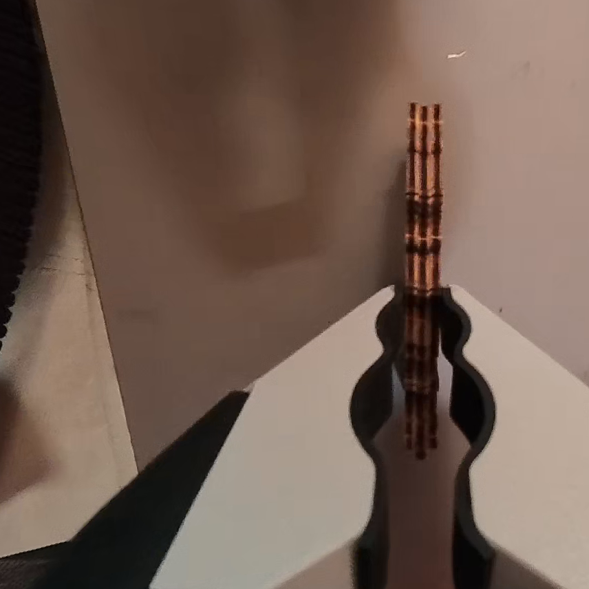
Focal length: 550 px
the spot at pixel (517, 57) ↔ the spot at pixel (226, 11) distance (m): 0.084
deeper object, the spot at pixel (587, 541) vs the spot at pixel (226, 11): spot at pixel (226, 11)
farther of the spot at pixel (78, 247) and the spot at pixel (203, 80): spot at pixel (78, 247)
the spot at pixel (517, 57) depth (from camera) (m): 0.158
